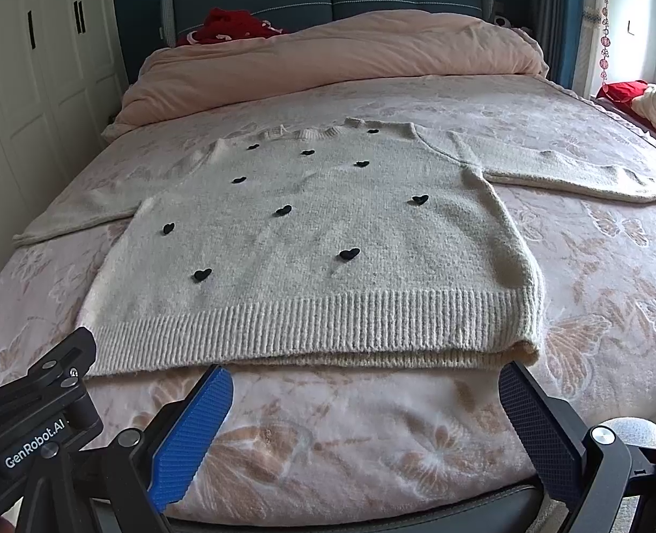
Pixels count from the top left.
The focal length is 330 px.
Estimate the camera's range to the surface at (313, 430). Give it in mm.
185 millimeters, roughly.
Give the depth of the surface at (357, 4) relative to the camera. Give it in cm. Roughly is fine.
It's about 145 centimeters away.
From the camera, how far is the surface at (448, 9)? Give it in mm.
Roughly 1454 millimeters from the viewpoint.
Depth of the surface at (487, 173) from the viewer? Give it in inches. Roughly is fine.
16 inches or so.
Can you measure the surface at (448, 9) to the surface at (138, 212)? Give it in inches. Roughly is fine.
Estimated: 81 inches.
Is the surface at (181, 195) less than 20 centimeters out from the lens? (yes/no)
no
